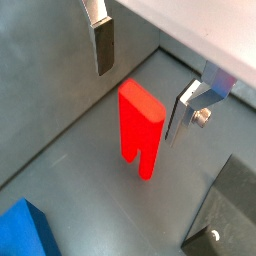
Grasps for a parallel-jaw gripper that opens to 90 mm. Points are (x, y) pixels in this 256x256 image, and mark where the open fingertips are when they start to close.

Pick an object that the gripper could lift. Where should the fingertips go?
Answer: [[117, 106], [162, 154]]

